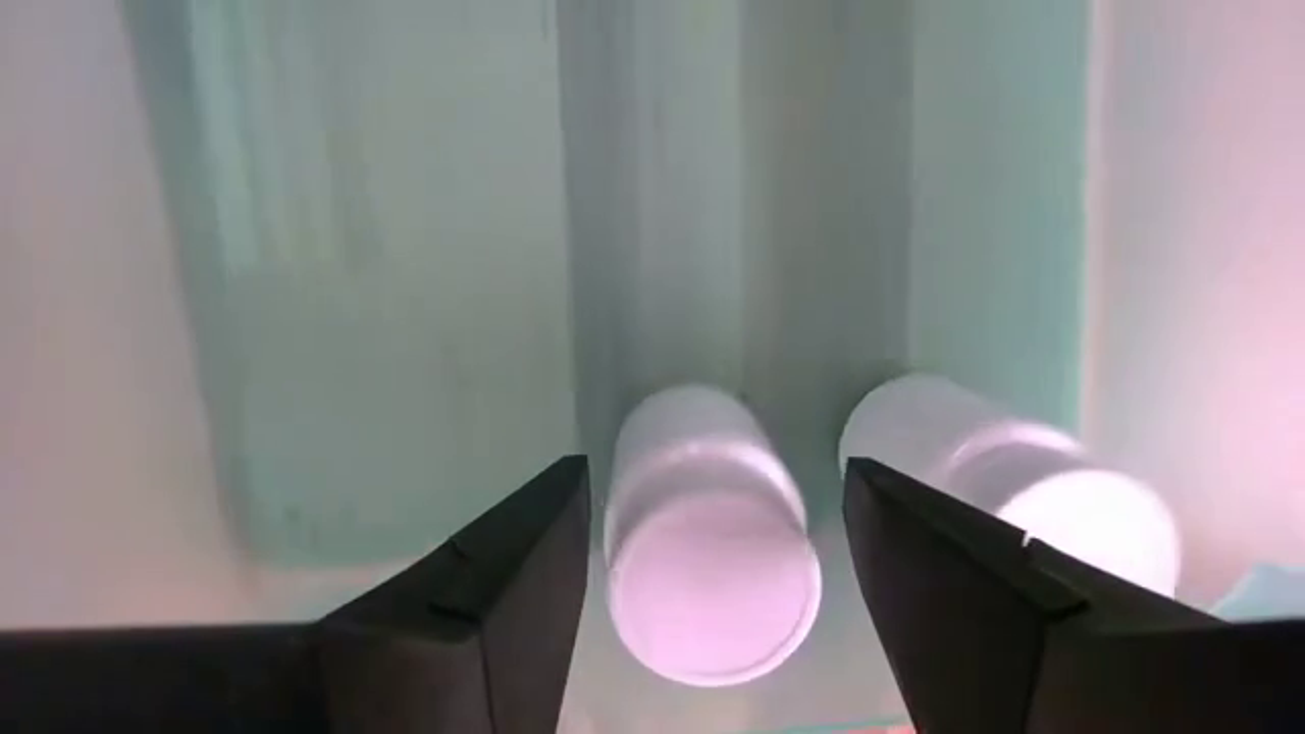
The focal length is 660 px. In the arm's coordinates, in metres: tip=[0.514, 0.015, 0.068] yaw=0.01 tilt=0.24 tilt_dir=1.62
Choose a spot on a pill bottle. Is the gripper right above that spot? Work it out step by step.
Pill bottle: at (710, 533)
Where the gripper would land: (728, 477)
Offset right in the image ≈ -0.003 m
Offset up in the image ≈ -0.003 m
Image right, in the arm's axes = (cos(yaw), sin(yaw)) = (cos(0.01), sin(0.01)) = (1.000, 0.010)
Image up, in the arm's axes = (-sin(yaw), cos(yaw)) = (-0.010, 1.000)
Move = offset right × image right + offset up × image up = -0.003 × (1.000, 0.010) + (-0.003) × (-0.010, 1.000) = (-0.003, -0.003) m
Target = tip + move = (0.514, 0.015) + (-0.003, -0.003) = (0.511, 0.012) m
Distance to move = √((-0.003)² + (-0.003)²) = 0.004 m
Lined up (within 0.02 m)? 0.004 < 0.02, so yes
